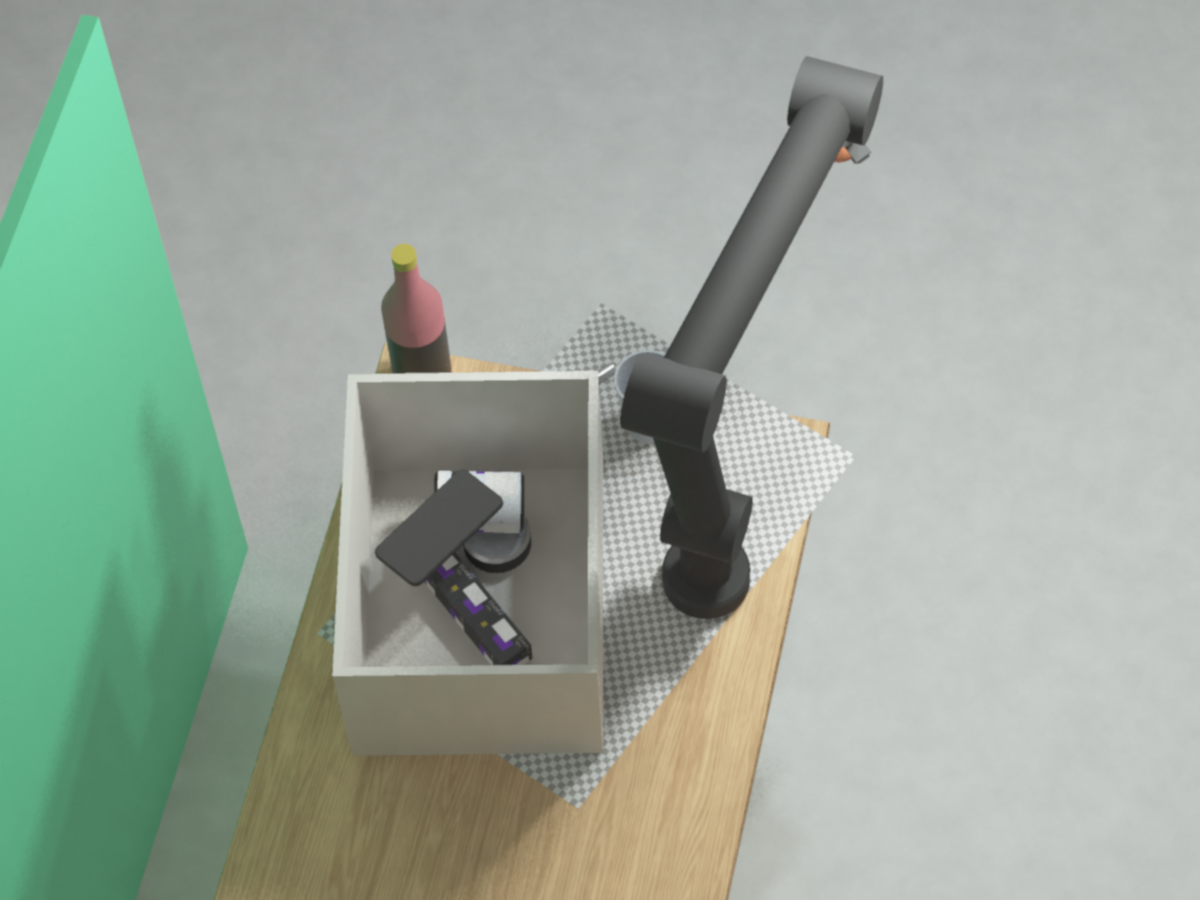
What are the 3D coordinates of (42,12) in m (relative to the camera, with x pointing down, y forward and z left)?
(-0.739, 5.016, 0.942)

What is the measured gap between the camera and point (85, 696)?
12.460 feet

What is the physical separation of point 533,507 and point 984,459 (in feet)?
3.463

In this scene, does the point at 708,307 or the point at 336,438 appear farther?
the point at 336,438

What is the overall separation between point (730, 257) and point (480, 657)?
690 millimetres

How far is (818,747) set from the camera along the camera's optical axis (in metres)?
4.297

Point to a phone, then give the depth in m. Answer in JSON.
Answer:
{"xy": [438, 527], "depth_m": 3.561}

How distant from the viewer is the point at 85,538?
3.679 metres

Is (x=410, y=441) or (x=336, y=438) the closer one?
(x=410, y=441)

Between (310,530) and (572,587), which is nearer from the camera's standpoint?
(572,587)

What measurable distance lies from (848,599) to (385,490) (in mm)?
951

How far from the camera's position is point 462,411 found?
3.618m

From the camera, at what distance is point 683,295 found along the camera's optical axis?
469.3 centimetres

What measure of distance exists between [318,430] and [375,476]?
862 mm

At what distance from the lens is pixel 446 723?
3475mm

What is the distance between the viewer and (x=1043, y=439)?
14.902ft

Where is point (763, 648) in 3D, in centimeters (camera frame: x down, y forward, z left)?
(24.1, 361.0, -19.9)

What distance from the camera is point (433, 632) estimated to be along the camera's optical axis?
142.94 inches
